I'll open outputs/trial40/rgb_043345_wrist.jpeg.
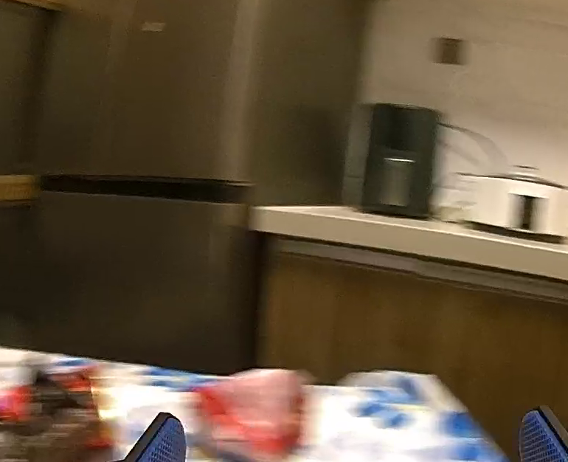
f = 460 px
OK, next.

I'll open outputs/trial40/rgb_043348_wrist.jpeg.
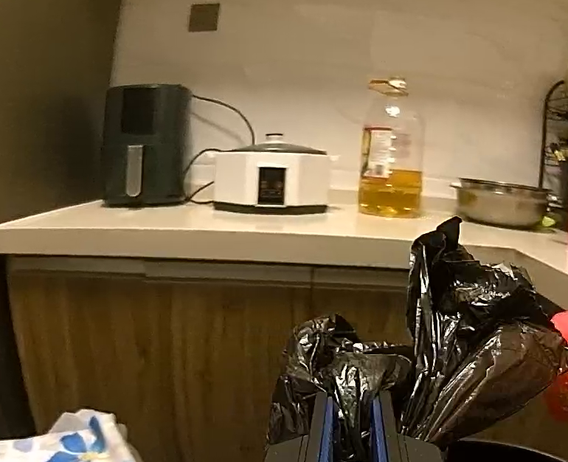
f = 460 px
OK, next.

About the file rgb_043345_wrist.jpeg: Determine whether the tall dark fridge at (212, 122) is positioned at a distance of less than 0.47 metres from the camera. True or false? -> false
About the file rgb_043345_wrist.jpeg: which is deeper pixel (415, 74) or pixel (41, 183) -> pixel (415, 74)
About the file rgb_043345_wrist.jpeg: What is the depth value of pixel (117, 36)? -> around 0.974 metres
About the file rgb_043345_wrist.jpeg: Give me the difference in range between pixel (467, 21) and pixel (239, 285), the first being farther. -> around 0.335 metres
